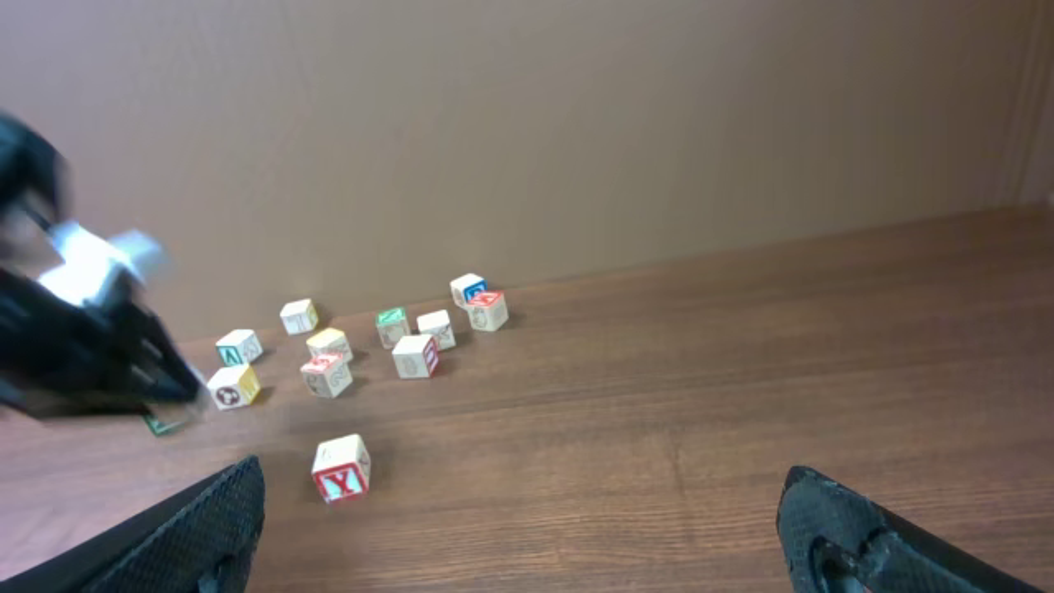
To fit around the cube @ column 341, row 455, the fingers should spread four centimetres.
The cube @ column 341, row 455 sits thirty-seven centimetres from the camera.
